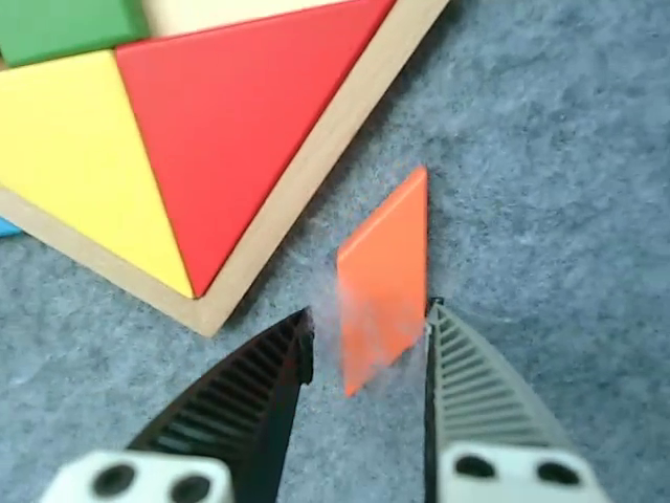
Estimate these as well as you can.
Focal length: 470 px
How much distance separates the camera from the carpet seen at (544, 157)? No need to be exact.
about 0.13 meters
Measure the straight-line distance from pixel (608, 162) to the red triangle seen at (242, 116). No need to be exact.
about 0.10 meters
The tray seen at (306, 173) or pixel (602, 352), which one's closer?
the tray seen at (306, 173)
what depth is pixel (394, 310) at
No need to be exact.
about 0.14 meters
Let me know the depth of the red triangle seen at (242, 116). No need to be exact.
about 0.12 meters
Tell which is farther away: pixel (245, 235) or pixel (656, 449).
pixel (656, 449)
